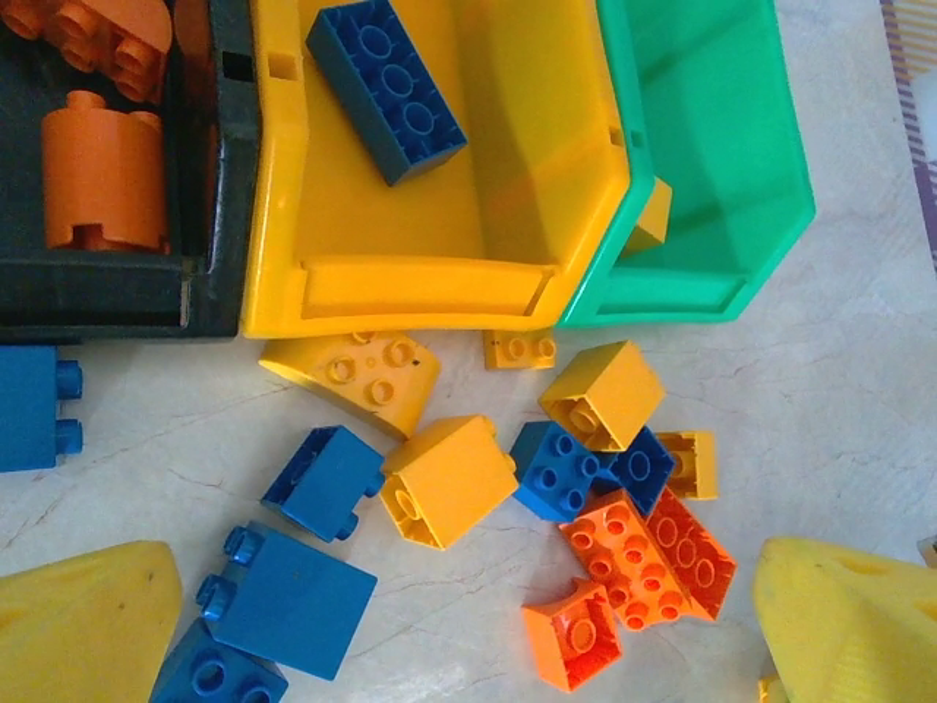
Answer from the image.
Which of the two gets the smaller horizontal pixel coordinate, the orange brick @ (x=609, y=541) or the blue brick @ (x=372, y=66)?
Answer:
The blue brick
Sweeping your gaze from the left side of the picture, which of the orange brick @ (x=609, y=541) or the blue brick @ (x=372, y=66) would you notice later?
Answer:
The orange brick
